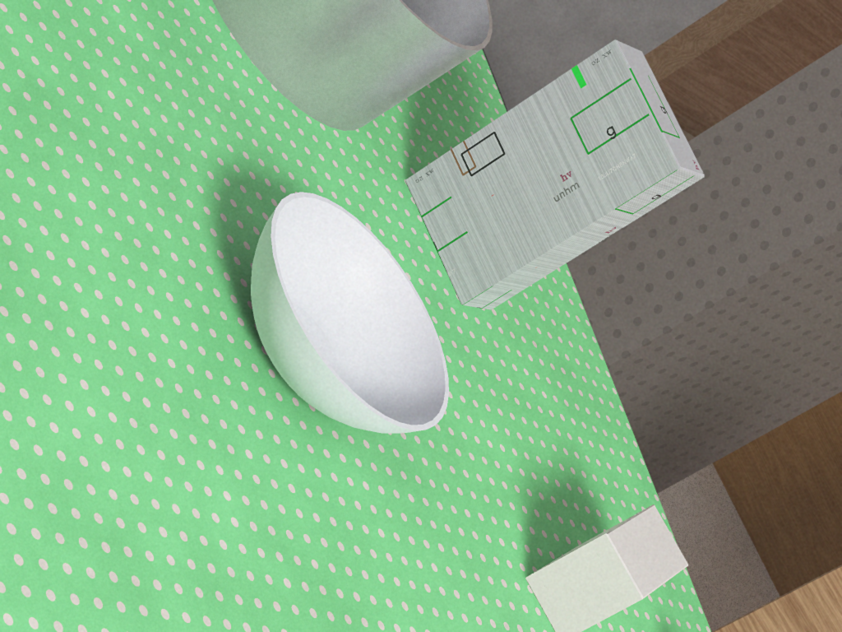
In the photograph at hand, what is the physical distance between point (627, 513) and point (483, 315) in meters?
0.157

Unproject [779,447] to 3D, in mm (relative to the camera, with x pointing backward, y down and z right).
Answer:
(-4181, 263, 717)

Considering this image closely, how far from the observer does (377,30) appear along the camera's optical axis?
1196 millimetres

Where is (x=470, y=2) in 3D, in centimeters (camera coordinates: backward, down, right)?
(-131.1, -19.6, 3.1)

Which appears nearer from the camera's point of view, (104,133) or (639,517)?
(104,133)

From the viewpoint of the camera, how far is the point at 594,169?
48.79 inches

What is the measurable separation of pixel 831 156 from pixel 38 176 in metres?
1.775

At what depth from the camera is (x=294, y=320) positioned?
1004mm

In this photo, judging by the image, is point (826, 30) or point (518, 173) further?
point (826, 30)

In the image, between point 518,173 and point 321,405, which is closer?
point 321,405

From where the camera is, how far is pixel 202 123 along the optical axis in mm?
1127

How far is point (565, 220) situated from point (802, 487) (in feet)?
9.884

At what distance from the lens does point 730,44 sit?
383.5 cm

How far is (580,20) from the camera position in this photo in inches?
168.07

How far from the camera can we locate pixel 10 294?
902 mm

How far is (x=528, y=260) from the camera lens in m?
1.257

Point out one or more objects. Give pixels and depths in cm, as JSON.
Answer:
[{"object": "bowl", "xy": [345, 320], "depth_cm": 112.0}]

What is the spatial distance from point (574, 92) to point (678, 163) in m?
0.082
